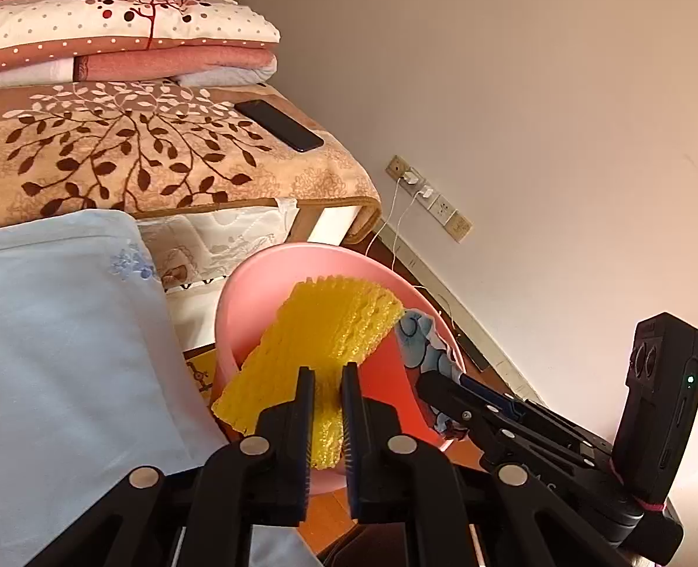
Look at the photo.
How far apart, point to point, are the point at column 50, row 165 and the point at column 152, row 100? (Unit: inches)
About 8.7 in.

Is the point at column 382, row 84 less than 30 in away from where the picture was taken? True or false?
False.

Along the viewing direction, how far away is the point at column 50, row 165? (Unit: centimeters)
About 26.1 cm.

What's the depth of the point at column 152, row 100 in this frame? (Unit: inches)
About 16.7 in.

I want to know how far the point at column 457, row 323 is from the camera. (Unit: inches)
About 52.7 in.

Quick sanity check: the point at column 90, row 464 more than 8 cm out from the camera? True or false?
True.

